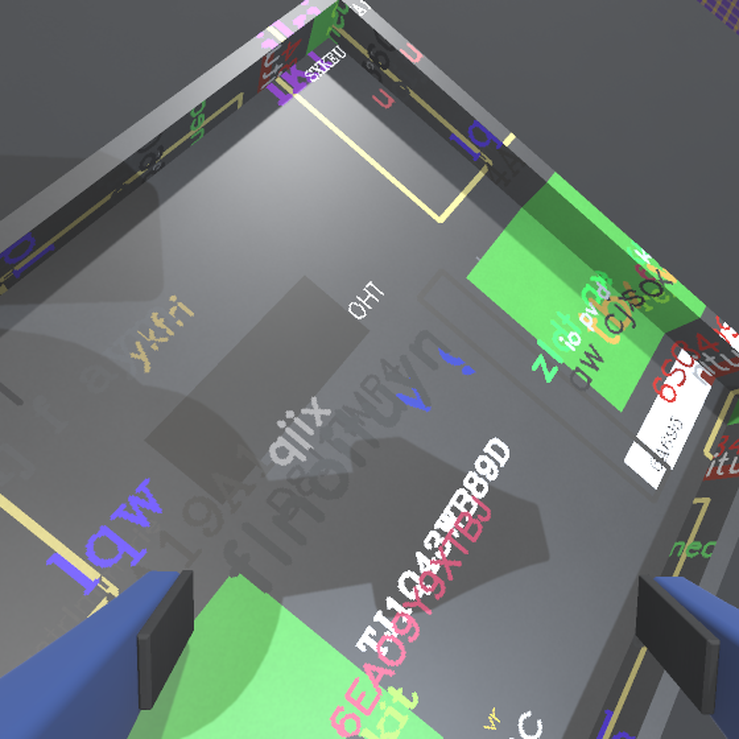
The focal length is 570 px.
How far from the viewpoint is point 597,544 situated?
13.5 centimetres

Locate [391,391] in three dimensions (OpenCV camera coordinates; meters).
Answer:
(0.005, 0.005, 0.131)

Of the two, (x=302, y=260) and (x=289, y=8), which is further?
(x=289, y=8)

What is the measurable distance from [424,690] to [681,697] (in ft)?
0.218

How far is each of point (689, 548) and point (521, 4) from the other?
171mm

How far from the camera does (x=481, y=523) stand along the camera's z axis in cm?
12.8

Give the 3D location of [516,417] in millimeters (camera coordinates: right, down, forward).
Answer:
(36, 12, 139)

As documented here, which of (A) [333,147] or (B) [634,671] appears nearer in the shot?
(B) [634,671]

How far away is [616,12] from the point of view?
0.199 meters

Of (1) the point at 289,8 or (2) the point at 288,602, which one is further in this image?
(1) the point at 289,8

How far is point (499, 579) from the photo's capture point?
0.126 meters

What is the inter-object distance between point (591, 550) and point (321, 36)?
147 millimetres

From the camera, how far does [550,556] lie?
0.131 metres

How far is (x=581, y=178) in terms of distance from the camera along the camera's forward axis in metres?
0.172

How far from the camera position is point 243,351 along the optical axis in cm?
12.3

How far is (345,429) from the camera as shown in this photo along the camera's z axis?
125mm

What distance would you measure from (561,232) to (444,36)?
71 millimetres
